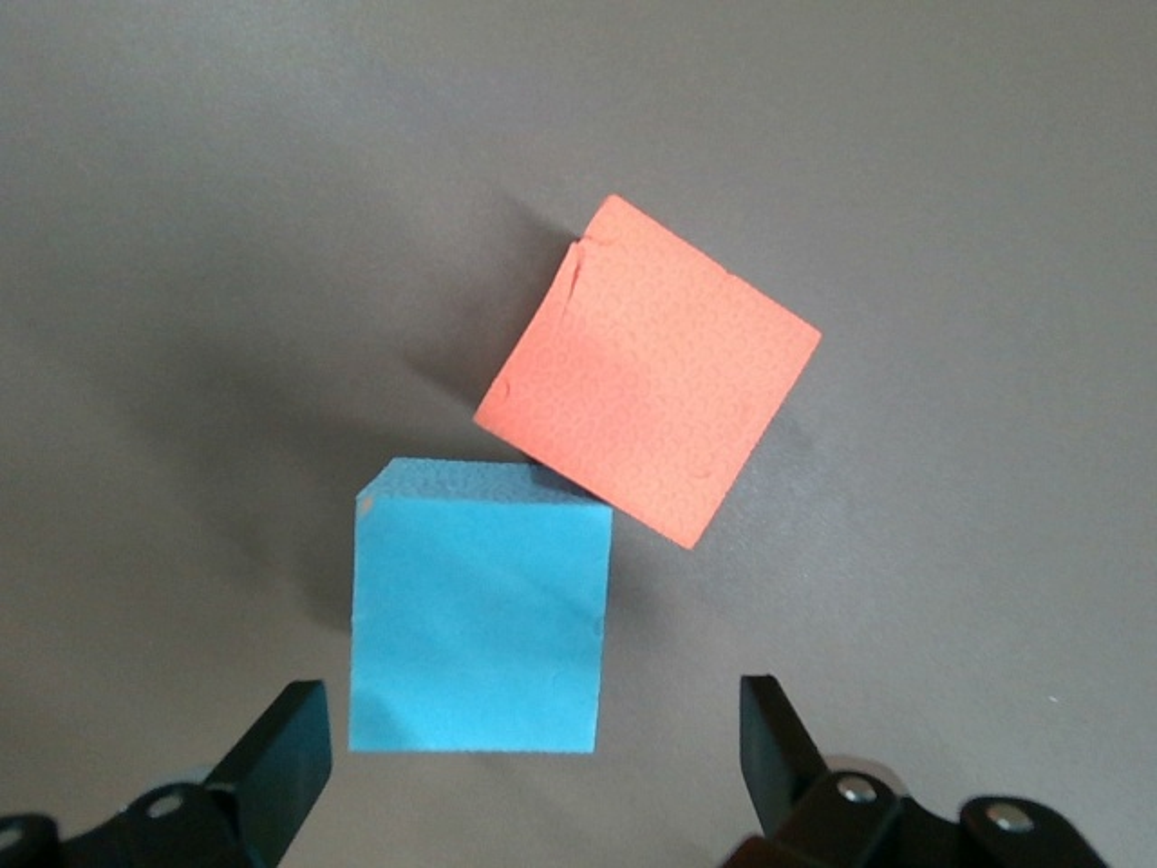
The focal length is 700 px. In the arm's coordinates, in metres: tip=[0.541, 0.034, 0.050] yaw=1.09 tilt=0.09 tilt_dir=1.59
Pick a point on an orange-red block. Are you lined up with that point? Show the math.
Orange-red block: at (649, 367)
Where the gripper would land: (536, 689)
Gap right in the picture ≈ 0.026 m
Gap up in the picture ≈ 0.076 m
Picture right, in the arm's axes = (cos(yaw), sin(yaw)) = (cos(1.09), sin(1.09)) = (0.462, 0.887)
Picture up, in the arm's axes = (-sin(yaw), cos(yaw)) = (-0.887, 0.462)
Move = gap right × picture right + gap up × picture up = 0.026 × (0.462, 0.887) + 0.076 × (-0.887, 0.462) = (-0.055, 0.058) m
Target = tip + move = (0.541, 0.034) + (-0.055, 0.058) = (0.486, 0.092) m
Length of the move = √((-0.055)² + 0.058²) = 0.080 m
Lined up (within 0.02 m)? 0.080 ≥ 0.02, so no
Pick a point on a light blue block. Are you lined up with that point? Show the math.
Light blue block: at (479, 606)
Where the gripper would land: (536, 689)
Gap right in the picture ≈ -0.013 m
Gap up in the picture ≈ 0.020 m
Picture right, in the arm's axes = (cos(yaw), sin(yaw)) = (cos(1.09), sin(1.09)) = (0.462, 0.887)
Picture up, in the arm's axes = (-sin(yaw), cos(yaw)) = (-0.887, 0.462)
Move = gap right × picture right + gap up × picture up = -0.013 × (0.462, 0.887) + 0.020 × (-0.887, 0.462) = (-0.024, -0.002) m
Target = tip + move = (0.541, 0.034) + (-0.024, -0.002) = (0.517, 0.032) m
Length of the move = √((-0.024)² + (-0.002)²) = 0.024 m
Lined up (within 0.02 m)? 0.024 ≥ 0.02, so no
